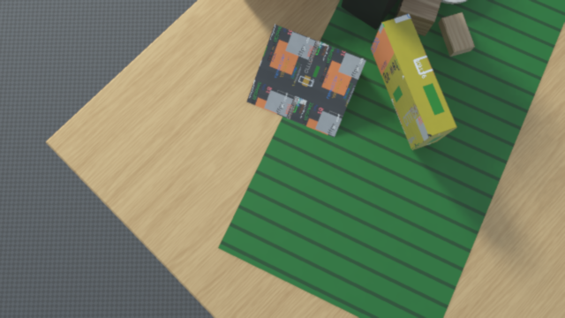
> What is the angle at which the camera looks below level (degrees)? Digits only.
80
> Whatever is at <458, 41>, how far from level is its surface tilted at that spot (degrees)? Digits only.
0
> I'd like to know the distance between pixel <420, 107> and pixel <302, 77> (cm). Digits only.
14
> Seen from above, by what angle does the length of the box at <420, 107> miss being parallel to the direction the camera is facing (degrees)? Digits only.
18
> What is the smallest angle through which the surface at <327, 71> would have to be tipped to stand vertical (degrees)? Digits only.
67
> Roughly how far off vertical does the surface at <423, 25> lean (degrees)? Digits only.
0
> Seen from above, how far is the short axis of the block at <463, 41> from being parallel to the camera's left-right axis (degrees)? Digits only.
14
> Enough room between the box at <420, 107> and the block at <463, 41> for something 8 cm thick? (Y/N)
N.
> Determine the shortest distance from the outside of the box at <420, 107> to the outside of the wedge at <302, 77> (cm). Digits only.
2
